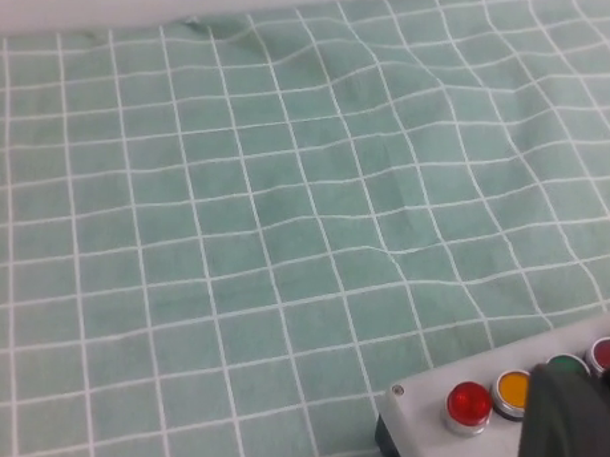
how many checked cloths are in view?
just one
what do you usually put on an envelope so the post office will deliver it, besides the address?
a postage stamp
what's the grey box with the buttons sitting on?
It's sitting on a green cloth with a white grid pattern.
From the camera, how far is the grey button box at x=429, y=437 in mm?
~462 millimetres
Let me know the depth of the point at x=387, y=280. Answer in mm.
~605 millimetres
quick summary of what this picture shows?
A rumpled green cloth with white grid lines, with a grey box of coloured round buttons at the lower right, partly hidden by a dark blurry shape.
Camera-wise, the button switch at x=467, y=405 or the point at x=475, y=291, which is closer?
the button switch at x=467, y=405
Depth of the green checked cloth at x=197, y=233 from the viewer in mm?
~629 millimetres
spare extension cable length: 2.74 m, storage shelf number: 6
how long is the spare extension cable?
2.74 m
